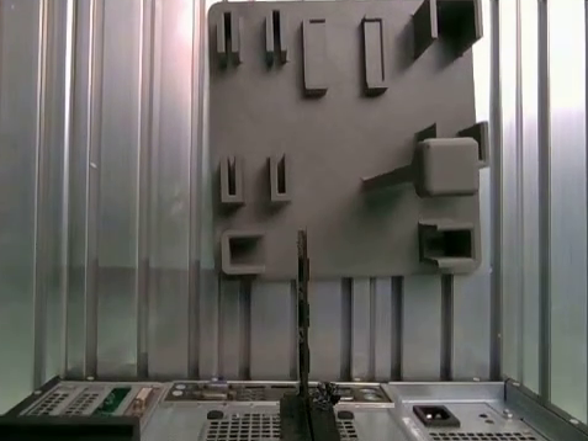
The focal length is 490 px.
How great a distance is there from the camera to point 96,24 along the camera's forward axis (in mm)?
374

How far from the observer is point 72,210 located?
0.371 metres

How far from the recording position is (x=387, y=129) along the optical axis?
0.380 meters

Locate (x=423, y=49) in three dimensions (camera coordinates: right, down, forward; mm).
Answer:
(97, -129, 369)

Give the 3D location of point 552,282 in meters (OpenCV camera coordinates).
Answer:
(0.206, 0.050, 0.396)

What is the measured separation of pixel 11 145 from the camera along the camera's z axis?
0.368 m

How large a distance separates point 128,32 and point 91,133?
8.5 cm

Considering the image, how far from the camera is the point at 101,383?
35.2 cm

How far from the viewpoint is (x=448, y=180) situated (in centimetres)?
24.3

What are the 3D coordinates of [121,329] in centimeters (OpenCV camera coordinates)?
(-13.4, 8.4, 37.4)

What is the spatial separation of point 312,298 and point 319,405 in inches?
8.98

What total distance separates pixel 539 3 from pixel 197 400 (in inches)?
16.01

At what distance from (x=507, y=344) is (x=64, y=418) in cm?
32.2

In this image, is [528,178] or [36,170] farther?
[528,178]

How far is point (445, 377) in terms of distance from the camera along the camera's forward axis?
15.39 inches

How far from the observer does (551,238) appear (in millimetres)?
396

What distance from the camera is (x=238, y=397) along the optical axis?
337 mm

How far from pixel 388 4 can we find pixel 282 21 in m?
0.091

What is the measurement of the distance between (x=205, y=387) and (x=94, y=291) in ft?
0.373

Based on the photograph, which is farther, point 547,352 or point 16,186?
point 547,352
